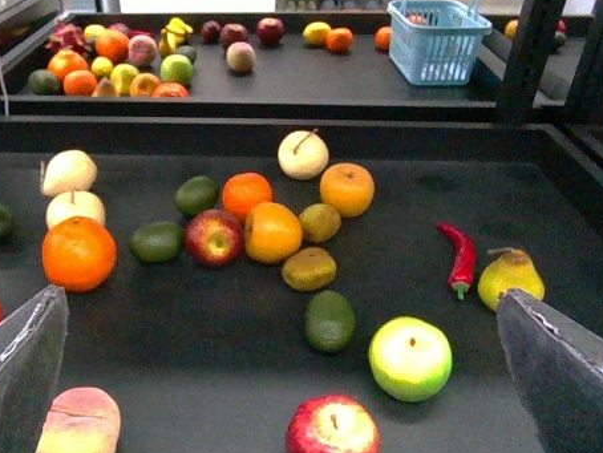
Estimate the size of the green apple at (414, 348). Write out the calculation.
Real span ≈ 8.6 cm
Edges: (392, 394), (427, 323)
Span in pixels = sqrt((427 - 392)^2 + (394 - 323)^2) = 79 px
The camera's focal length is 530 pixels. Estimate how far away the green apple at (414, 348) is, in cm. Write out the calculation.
Depth = focal length * real span / span in pixels = 530 * 8.6 / 79 = 57.7 cm
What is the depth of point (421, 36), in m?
1.332
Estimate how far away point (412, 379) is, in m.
0.541
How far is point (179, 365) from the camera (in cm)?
61.1
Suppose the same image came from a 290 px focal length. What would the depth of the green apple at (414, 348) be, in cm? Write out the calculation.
Depth = focal length * real span / span in pixels = 290 * 8.6 / 79 = 31.6 cm
